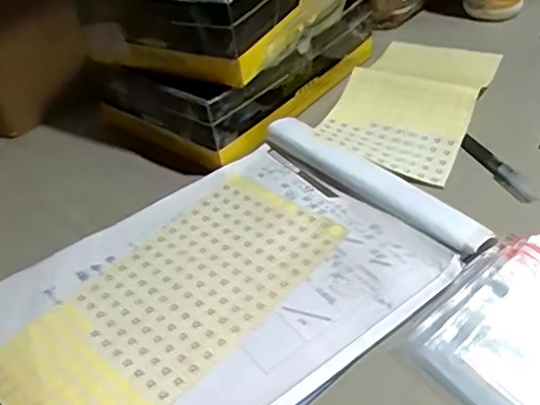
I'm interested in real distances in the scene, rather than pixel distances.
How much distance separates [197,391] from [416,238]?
182mm

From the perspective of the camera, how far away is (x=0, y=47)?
536mm

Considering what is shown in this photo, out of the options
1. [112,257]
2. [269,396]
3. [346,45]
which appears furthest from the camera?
[346,45]

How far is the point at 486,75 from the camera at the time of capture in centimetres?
61.2

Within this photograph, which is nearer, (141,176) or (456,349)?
(456,349)

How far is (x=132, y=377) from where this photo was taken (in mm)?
384

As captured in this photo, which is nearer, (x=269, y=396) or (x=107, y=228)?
(x=269, y=396)

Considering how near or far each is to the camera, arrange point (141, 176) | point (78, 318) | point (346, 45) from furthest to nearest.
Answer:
point (346, 45), point (141, 176), point (78, 318)

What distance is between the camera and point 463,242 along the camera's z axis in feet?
1.364

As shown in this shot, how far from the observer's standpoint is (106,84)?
58.4cm

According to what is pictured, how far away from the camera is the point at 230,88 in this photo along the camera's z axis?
0.501m

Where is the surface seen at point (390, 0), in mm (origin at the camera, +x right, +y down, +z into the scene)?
(139, -233, 686)

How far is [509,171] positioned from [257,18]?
0.240m

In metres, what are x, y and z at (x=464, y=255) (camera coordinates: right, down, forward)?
(0.135, 0.036, 0.417)

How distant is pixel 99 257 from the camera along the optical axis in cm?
46.7

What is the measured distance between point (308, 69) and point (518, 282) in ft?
0.943

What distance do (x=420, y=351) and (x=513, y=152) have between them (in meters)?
0.214

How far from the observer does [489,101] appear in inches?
21.94

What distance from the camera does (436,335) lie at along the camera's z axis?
1.265ft

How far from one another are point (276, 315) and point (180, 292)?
0.244 feet

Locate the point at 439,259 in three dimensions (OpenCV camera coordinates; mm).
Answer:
(117, 39, 415)

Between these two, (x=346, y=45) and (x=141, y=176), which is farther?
(x=346, y=45)

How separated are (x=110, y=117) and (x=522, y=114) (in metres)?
0.395
